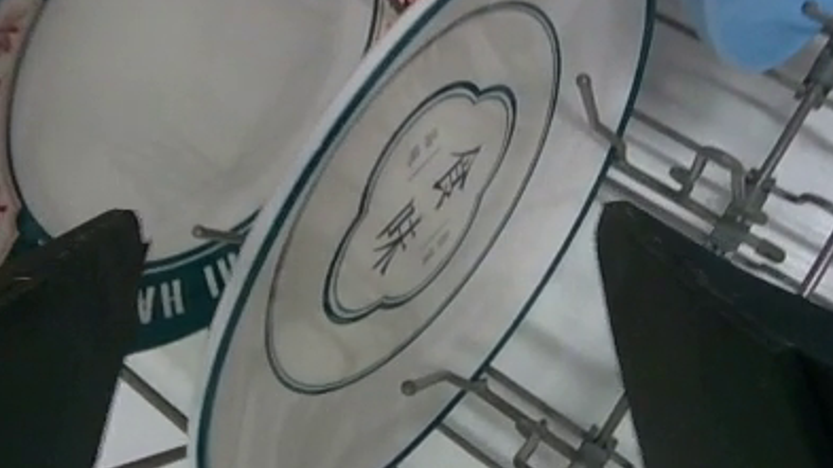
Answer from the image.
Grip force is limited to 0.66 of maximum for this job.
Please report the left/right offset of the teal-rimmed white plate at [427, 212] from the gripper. right 0.5 inches
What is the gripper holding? Nothing, its fingers are open
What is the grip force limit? 0.66 of maximum
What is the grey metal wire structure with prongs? It is a wire dish rack.
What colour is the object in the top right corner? Light blue
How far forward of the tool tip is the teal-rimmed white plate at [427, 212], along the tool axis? 2.0 inches
